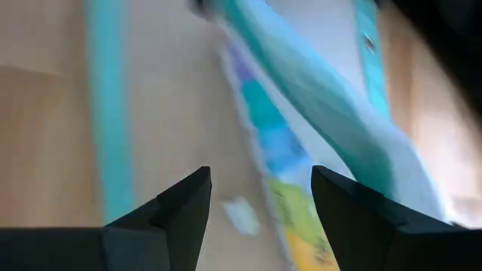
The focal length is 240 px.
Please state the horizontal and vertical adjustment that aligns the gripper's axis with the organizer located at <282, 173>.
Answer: Right by 1.9 cm, down by 3.1 cm
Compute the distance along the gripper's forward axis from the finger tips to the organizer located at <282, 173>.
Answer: 5.9 cm
